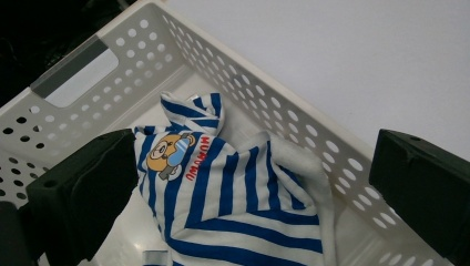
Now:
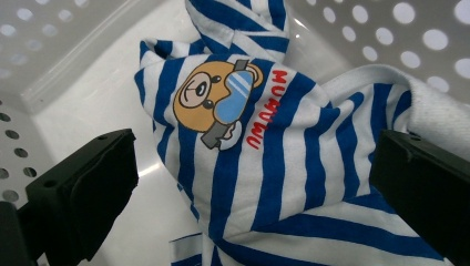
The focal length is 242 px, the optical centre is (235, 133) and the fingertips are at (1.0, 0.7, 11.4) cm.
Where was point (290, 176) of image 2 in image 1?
[210, 195]
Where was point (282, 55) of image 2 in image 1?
[213, 129]
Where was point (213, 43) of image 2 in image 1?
[176, 125]
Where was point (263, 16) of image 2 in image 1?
[208, 108]
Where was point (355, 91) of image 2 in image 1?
[254, 146]
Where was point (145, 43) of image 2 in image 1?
[137, 128]
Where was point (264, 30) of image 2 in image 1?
[203, 116]
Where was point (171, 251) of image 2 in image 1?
[143, 257]
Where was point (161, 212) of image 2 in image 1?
[141, 236]
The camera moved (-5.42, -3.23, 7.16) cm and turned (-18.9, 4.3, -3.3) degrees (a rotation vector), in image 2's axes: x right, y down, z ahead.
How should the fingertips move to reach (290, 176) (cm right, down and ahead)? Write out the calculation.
Match in image 1: (210, 195)
Lens distortion: small
With the camera's turn undone = (210, 195) rotated by (18.9, -4.3, 3.3) degrees = (191, 112)
Shift in x = 191 - 290 = -99 px
Pixels from centre = 191 - 235 = -44 px
Depth = (focal length * move right - pixels from centre * move ahead) / shift = (242 * (-5.42) - (-44) * 7.16) / (-99) = (-1311.64 - (-315.04)) / (-99) = -996.6 / (-99) = 10.1 cm
Right of the camera = (x - centre x) * depth / focal length = (290 - 235) * 10.1 / 242 = 2.3 cm
Down from the camera = (y - centre y) * depth / focal length = (176 - 133) * 10.1 / 242 = 1.8 cm
Offset = (right, down, depth) - fingertips = (2.3, 1.8, 10.1) - (1.0, 0.7, 11.4) = (1.3, 1.1, -1.3) cm
Between the fingers? yes
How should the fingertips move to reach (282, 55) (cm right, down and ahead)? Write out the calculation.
Match in image 1: (213, 129)
Lens distortion: small
With the camera's turn undone = (213, 129) rotated by (18.9, -4.3, 3.3) degrees = (195, 43)
Shift in x = 195 - 282 = -87 px
Pixels from centre = 195 - 235 = -40 px
Depth = (focal length * move right - pixels from centre * move ahead) / shift = (242 * (-5.42) - (-40) * 7.16) / (-87) = (-1311.64 - (-286.4)) / (-87) = -1025.24 / (-87) = 11.8 cm
Right of the camera = (x - centre x) * depth / focal length = (282 - 235) * 11.8 / 242 = 2.3 cm
Down from the camera = (y - centre y) * depth / focal length = (55 - 133) * 11.8 / 242 = -3.8 cm
Offset = (right, down, depth) - fingertips = (2.3, -3.8, 11.8) - (1.0, 0.7, 11.4) = (1.3, -4.5, 0.4) cm
Between the fingers? no
